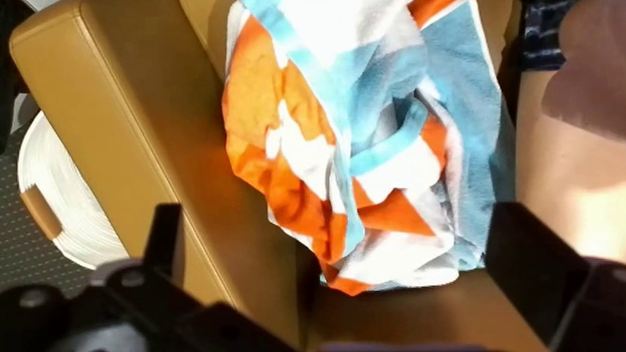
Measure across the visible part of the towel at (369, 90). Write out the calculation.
True size ≈ 32.9 cm
Endpoints: (223, 106), (494, 77)
Apparent size = √((494 - 223)² + (106 - 77)²) = 273 px
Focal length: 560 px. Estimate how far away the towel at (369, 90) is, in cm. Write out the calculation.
Depth = focal length × true size / apparent size = 560 × 32.9 / 273 = 67.5 cm
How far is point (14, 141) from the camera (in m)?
1.23
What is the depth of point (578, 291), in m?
0.11
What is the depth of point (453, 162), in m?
0.69
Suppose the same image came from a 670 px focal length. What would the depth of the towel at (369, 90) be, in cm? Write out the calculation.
Depth = focal length × true size / apparent size = 670 × 32.9 / 273 = 80.7 cm
